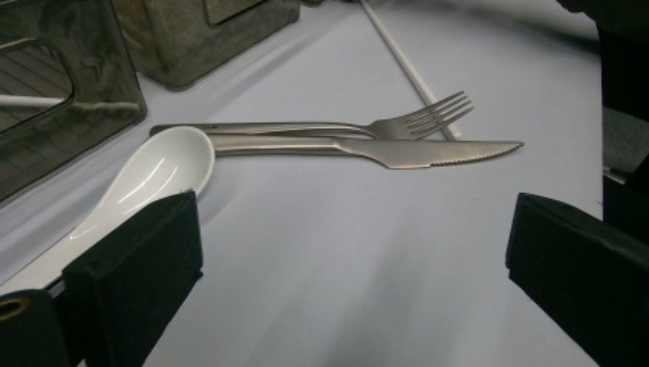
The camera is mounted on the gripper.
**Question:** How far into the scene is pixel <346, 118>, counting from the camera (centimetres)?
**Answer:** Its depth is about 22.2 centimetres.

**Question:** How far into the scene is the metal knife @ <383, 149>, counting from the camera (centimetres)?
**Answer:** Its depth is about 20.4 centimetres.

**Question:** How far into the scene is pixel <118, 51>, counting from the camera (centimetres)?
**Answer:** Its depth is about 16.8 centimetres.

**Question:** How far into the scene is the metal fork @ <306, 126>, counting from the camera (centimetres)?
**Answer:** Its depth is about 20.8 centimetres.

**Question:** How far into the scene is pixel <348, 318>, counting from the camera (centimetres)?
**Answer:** Its depth is about 14.0 centimetres.

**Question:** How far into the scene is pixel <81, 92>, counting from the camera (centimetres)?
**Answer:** Its depth is about 16.1 centimetres.

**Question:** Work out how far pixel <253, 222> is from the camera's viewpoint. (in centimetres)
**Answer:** It's 16.4 centimetres away.

